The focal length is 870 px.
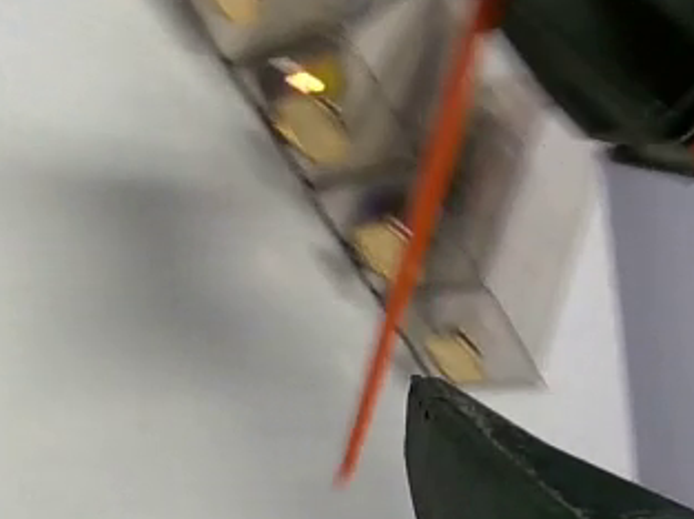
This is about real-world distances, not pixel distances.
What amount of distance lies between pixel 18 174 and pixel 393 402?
26.6cm

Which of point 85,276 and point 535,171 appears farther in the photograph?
point 535,171

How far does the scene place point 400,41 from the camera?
56.3 cm

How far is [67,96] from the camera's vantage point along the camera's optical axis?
345 millimetres

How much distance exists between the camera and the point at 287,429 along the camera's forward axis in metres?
0.429

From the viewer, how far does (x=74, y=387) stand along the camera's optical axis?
1.078 ft

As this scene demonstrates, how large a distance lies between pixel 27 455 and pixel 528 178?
1.563 ft

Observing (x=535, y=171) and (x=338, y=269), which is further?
(x=535, y=171)

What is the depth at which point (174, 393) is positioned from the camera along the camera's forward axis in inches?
14.62

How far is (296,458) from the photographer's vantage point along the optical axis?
43.1cm

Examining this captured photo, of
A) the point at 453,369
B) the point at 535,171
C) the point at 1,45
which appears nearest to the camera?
the point at 1,45

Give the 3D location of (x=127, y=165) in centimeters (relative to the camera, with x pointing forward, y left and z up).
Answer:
(36.7, 9.4, 4.1)

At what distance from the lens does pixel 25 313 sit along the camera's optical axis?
1.031 feet

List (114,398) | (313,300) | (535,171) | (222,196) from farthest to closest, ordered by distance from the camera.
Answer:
(535,171) > (313,300) > (222,196) > (114,398)

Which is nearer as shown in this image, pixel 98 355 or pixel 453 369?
pixel 98 355

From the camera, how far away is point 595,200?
79.5 cm

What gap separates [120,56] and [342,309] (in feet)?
0.605

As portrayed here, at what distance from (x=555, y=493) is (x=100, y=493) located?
27.3 centimetres

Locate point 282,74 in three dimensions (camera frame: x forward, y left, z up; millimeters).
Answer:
(415, 31, 87)

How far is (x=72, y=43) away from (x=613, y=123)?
0.213m

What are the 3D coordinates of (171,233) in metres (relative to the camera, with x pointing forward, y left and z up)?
(0.383, 0.078, 0.011)

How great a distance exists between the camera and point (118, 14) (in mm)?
375

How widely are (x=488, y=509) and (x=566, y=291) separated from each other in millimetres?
630
